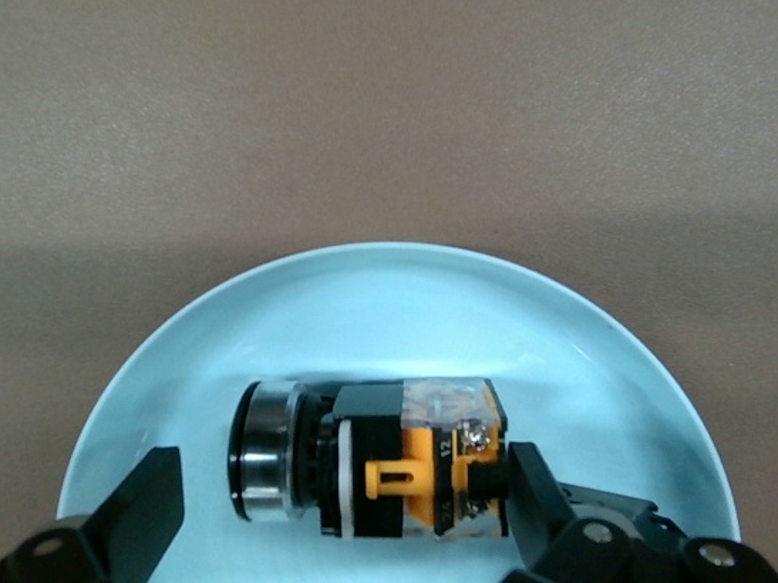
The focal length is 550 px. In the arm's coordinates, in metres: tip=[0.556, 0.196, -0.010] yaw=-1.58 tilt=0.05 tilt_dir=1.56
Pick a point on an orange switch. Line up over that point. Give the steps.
Orange switch: at (393, 472)
Where the gripper would land: (348, 456)
Offset right in the image ≈ 0.015 m
Offset up in the image ≈ 0.012 m (measured parallel to the ground, though from here the point appears below the landing spot)
Image right, in the arm's axes = (cos(yaw), sin(yaw)) = (cos(-1.58), sin(-1.58)) = (-0.009, -1.000)
Image up, in the arm's axes = (-sin(yaw), cos(yaw)) = (1.000, -0.009)
Move = offset right * image right + offset up * image up = 0.015 * (-0.009, -1.000) + 0.012 * (1.000, -0.009) = (0.012, -0.015) m
Target = tip + move = (0.556, 0.196) + (0.012, -0.015) = (0.568, 0.181) m
Distance to move = sqrt(0.012^2 + (-0.015)^2) = 0.019 m
Lined up before the move (within 0.02 m)? 0.019 < 0.02, so yes
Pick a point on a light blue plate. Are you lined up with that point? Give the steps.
Light blue plate: at (393, 306)
Where the gripper would land: (348, 456)
Offset right in the image ≈ 0.015 m
Offset up in the image ≈ 0.046 m
Image right, in the arm's axes = (cos(yaw), sin(yaw)) = (cos(-1.58), sin(-1.58)) = (-0.009, -1.000)
Image up, in the arm's axes = (-sin(yaw), cos(yaw)) = (1.000, -0.009)
Move = offset right * image right + offset up * image up = 0.015 * (-0.009, -1.000) + 0.046 * (1.000, -0.009) = (0.046, -0.015) m
Target = tip + move = (0.556, 0.196) + (0.046, -0.015) = (0.602, 0.181) m
Distance to move = sqrt(0.046^2 + (-0.015)^2) = 0.048 m
Lined up (within 0.02 m)? 0.048 >= 0.02, so no
